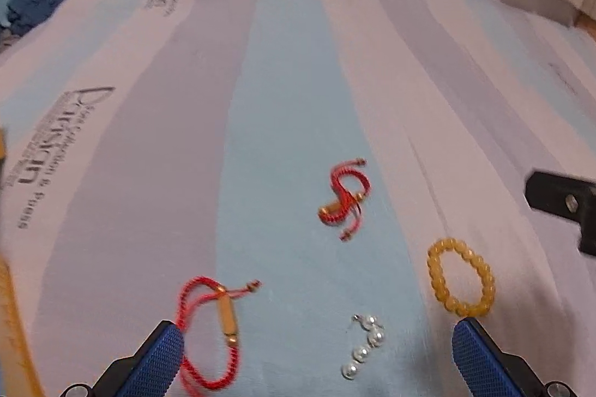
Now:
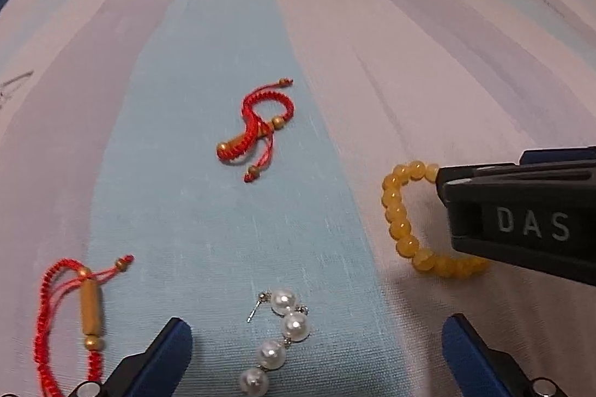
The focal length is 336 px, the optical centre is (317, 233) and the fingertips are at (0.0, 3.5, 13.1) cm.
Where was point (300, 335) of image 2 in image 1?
[380, 342]
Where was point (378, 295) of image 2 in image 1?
[424, 322]
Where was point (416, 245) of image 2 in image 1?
[448, 294]
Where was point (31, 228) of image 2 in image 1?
[153, 245]
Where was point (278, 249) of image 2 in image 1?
[364, 288]
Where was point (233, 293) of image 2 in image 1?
[335, 313]
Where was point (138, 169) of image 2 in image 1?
[252, 214]
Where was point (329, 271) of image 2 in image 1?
[396, 305]
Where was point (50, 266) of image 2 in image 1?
[188, 281]
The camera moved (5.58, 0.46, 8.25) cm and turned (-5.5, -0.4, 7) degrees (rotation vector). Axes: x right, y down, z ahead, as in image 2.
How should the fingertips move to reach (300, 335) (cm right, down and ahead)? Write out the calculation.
Same point in image 1: (380, 342)
Lens distortion: too large to triangulate
Estimated depth ~ 12.9 cm
Right of the camera ~ -0.7 cm
Down from the camera ~ 4.1 cm
Offset = (right, down, depth) - fingertips = (-0.7, 4.1, 12.9) - (0.0, 3.5, 13.1) = (-0.7, 0.6, -0.2) cm
Is that point where the fingertips would close? yes
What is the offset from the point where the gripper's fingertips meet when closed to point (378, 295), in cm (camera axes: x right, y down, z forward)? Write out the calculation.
Same point in image 1: (424, 322)
Lens distortion: too large to triangulate
Estimated depth ~ 14.3 cm
Right of the camera = (x - centre x) * depth / focal length = (378 - 317) * 14.3 / 336 = 2.6 cm
Down from the camera = (y - centre y) * depth / focal length = (295 - 233) * 14.3 / 336 = 2.6 cm
Offset = (right, down, depth) - fingertips = (2.6, 2.6, 14.3) - (0.0, 3.5, 13.1) = (2.6, -0.9, 1.2) cm
Is that point where the fingertips would close? maybe
